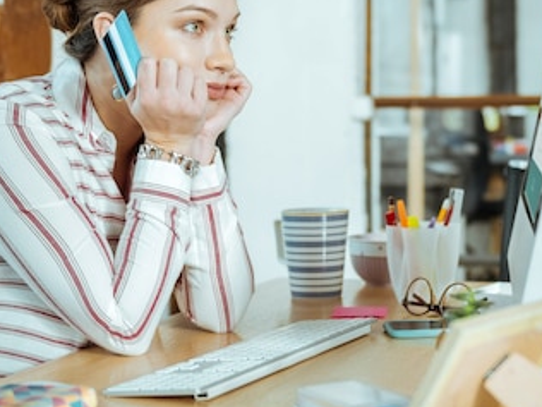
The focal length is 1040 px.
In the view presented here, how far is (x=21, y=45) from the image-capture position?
2610mm

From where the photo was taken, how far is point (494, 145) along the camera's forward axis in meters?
2.87

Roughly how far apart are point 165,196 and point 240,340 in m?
0.21

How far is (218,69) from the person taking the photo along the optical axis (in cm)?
151

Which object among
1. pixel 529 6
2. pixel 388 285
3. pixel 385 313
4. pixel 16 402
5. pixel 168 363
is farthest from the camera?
pixel 529 6

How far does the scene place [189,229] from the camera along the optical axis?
137 centimetres

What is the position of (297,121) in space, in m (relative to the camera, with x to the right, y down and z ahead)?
(0.08, -0.24, 3.00)

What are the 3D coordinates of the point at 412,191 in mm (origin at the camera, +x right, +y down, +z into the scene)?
(409, -34, 2997)

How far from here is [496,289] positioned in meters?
1.53

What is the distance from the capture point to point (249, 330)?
1308 mm

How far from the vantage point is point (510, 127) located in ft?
9.35

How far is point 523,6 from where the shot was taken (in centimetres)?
282

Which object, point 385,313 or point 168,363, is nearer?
point 168,363

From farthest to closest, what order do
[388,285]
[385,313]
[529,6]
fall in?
[529,6], [388,285], [385,313]

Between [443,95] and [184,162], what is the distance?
169cm

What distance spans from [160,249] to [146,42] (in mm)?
342

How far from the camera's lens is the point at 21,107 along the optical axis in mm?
1326

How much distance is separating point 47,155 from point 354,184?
1.77 metres

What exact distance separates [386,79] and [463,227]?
48 cm

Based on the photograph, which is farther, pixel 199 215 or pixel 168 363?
pixel 199 215

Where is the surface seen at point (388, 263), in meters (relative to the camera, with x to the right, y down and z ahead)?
(0.17, 0.08, 1.47)

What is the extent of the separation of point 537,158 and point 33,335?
2.10 ft

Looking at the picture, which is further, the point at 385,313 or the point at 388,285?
the point at 388,285
